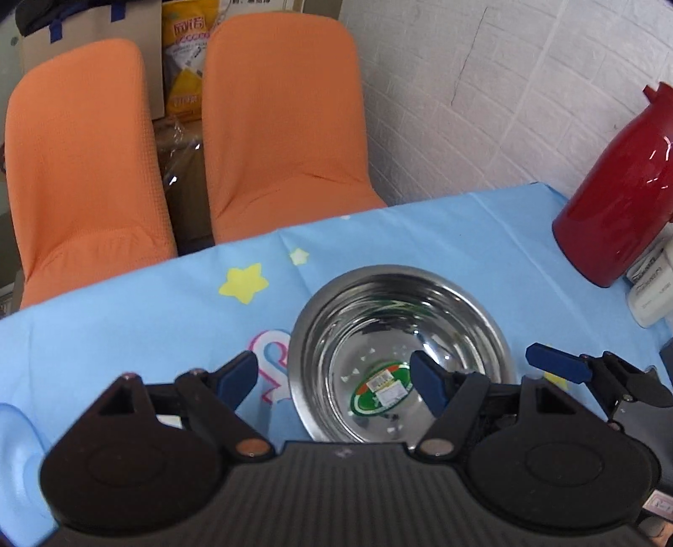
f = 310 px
> For the steel bowl at (400,333) and pixel (433,519), which is farther from the camera?
That's the steel bowl at (400,333).
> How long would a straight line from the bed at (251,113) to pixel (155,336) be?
I don't see the bed anywhere in the frame.
